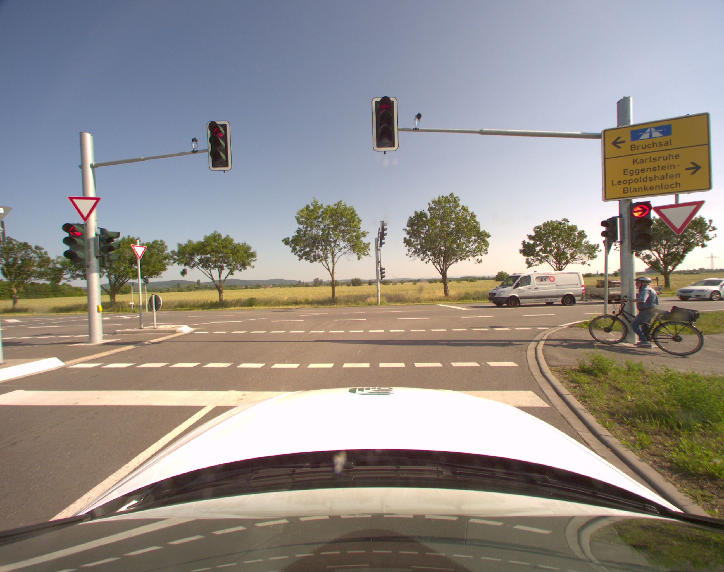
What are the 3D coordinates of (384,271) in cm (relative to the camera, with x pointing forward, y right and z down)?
(2511, 161, -120)

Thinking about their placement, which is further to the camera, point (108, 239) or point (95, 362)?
point (108, 239)

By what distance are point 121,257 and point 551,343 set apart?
13.0 metres

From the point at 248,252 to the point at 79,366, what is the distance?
33007 mm

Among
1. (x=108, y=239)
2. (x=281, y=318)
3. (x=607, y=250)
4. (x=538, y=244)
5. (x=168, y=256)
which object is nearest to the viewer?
(x=108, y=239)

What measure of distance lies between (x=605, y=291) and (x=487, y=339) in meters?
5.23

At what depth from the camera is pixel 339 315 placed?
15209 millimetres

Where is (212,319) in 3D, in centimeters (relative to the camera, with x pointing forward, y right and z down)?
(1496, -853, 190)

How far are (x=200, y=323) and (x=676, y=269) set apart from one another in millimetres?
52686

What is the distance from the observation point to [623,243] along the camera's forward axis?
35.8 metres

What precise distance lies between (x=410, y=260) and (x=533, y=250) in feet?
51.9

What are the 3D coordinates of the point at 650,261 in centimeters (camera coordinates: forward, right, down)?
(3550, 3715, -294)

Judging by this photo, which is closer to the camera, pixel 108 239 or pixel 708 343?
pixel 708 343

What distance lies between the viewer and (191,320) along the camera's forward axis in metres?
14.6

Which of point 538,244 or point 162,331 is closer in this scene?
point 162,331

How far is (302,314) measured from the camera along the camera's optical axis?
1664cm

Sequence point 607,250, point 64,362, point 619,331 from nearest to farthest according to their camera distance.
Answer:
point 64,362 < point 619,331 < point 607,250

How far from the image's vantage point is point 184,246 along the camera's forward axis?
103 ft

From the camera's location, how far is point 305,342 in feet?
24.6

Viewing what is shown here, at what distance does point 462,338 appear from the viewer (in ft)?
24.5

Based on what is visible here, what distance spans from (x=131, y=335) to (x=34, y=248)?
4641 cm

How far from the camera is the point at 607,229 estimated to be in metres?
9.10

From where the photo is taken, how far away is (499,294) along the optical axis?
1794cm
